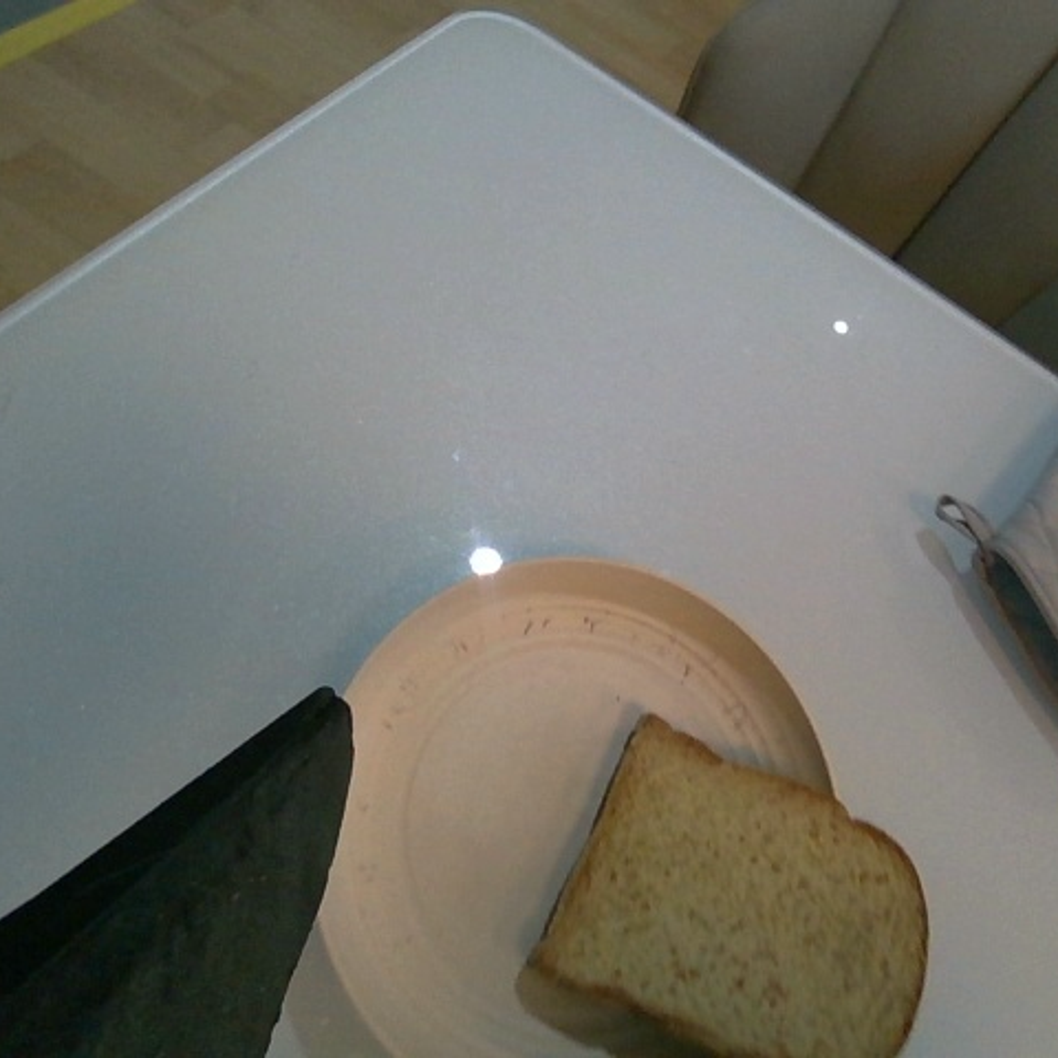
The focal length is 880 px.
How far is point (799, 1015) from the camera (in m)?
0.32
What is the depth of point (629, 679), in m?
0.41
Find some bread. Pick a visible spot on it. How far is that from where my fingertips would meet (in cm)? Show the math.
Where the fingertips would meet: pixel (704, 726), depth ≈ 10.2 cm
Bread: pixel (737, 907), depth ≈ 33.5 cm
Forward = object depth − fingertip depth = 33.5 − 10.2 = 23.3 cm
Right of the fingertips ≈ 3.3 cm
Down from the fingertips ≈ 11.9 cm
Total distance = √(forward² + right² + down²) = √(23.3² + 3.3² + 11.9²) = 26.4 cm
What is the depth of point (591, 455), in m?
0.48
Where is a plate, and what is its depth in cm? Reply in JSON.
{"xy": [486, 726], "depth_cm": 37.2}
